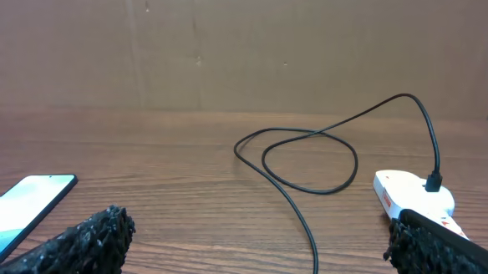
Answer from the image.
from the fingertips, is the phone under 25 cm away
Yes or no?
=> no
